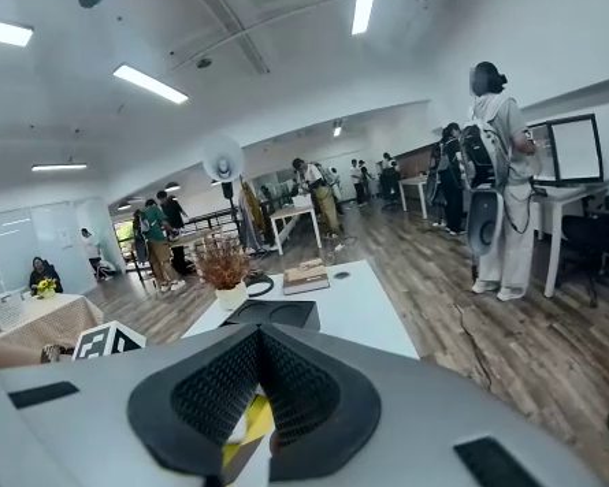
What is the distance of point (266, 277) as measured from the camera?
2.851ft

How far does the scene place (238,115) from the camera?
343.8 centimetres

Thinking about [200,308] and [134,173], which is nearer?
[200,308]

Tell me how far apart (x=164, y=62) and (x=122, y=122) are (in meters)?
2.15

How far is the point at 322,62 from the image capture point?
9.808ft

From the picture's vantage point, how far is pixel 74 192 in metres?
3.21

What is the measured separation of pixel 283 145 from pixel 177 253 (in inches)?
165.25

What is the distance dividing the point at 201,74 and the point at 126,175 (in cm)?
343.4

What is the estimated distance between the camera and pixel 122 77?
4.126 ft

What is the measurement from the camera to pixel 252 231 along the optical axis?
3.63 metres

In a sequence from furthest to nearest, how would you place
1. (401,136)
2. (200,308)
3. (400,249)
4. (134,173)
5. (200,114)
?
(401,136)
(134,173)
(200,114)
(400,249)
(200,308)

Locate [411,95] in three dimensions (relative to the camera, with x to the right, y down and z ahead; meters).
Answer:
(1.980, -2.498, 3.016)

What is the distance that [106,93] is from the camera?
2.00 meters

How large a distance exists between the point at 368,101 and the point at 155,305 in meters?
4.83

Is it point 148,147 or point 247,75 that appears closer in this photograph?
point 247,75

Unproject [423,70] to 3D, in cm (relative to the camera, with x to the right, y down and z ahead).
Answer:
(225.4, -291.8, 280.0)

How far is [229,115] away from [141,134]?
2.42 metres

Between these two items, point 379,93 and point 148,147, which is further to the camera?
point 148,147

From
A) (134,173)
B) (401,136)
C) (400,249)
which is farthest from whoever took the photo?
(401,136)

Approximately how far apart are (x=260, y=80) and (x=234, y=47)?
0.92 metres

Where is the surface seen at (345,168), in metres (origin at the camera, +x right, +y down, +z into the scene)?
(1.293, -2.229, 6.100)

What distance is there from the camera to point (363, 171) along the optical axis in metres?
5.90

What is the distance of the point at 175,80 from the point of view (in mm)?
2505
